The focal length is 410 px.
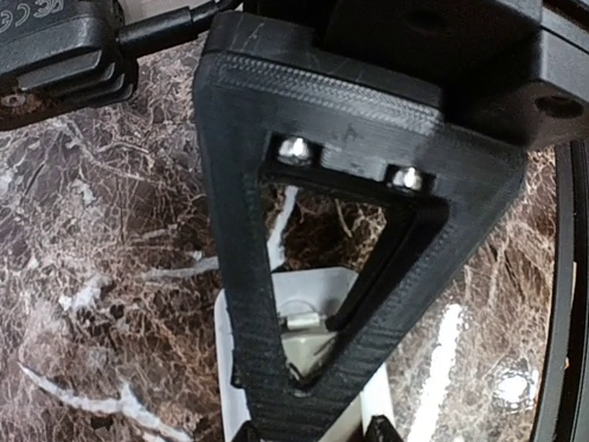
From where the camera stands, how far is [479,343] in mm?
130

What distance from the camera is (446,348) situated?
0.423 feet

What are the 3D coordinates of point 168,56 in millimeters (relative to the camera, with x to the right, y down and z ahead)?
(-68, -88, 200)

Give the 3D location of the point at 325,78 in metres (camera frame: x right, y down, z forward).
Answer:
(0.005, -0.023, 0.063)

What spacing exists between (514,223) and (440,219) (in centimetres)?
10.1

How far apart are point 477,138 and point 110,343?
0.421 feet

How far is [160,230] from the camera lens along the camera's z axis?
0.15 m

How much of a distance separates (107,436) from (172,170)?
0.11 meters

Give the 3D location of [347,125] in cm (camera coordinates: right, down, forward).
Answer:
(0.9, -1.6, 6.5)

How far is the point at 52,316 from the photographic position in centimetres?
13.1

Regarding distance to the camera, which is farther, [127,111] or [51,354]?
[127,111]

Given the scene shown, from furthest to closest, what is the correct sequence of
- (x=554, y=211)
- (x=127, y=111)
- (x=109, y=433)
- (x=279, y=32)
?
1. (x=127, y=111)
2. (x=554, y=211)
3. (x=109, y=433)
4. (x=279, y=32)

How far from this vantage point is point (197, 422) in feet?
0.38

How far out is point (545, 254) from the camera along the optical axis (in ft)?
0.48

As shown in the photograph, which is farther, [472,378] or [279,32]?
[472,378]

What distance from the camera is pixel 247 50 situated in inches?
2.43

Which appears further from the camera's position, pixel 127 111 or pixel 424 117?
pixel 127 111

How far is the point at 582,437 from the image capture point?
109mm

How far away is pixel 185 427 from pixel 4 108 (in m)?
0.11

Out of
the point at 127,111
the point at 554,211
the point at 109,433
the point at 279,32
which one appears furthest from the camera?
the point at 127,111

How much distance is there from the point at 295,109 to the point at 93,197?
4.95 inches

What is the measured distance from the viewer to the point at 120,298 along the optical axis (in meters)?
0.14

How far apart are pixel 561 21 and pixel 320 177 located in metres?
0.05
